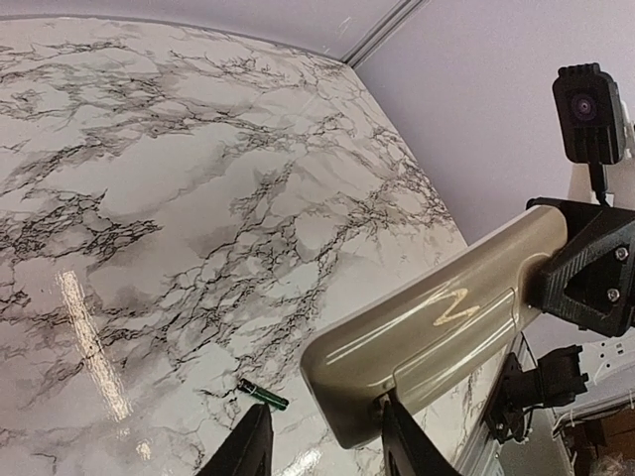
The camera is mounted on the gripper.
Input: How far does the camera sit from the spot at (366, 428)? Round it.
Output: approx. 10 cm
Input: depth from camera for the spot at (572, 29)
Round it.
Output: approx. 43 cm
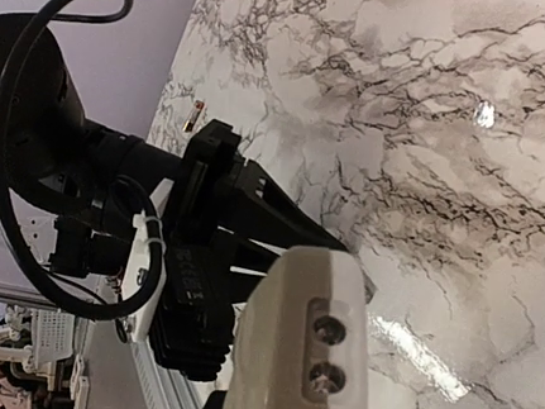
Input: How far does the camera sit from the spot at (353, 120)? Round it.
Output: approx. 27 cm
Input: depth from camera for the spot at (84, 352)
Round it.
Output: approx. 93 cm
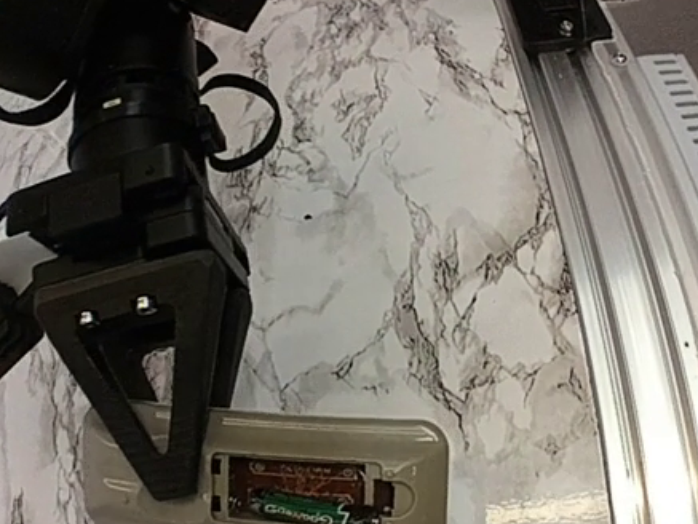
Input: How far does the camera sit from the spot at (29, 29)? Round it.
Output: approx. 15 cm
Input: depth from camera for the spot at (364, 523)
Round it.
Output: approx. 16 cm
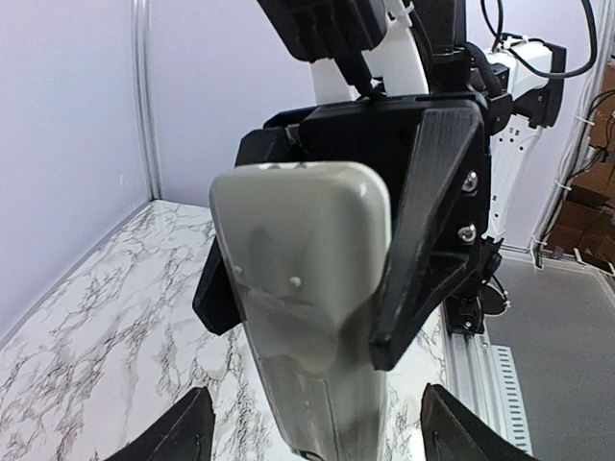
Input: How far does the camera sit from the spot at (579, 221)? Round it.
Output: approx. 164 cm
Input: depth from camera for the spot at (314, 45)
Round it.
Output: approx. 10 cm
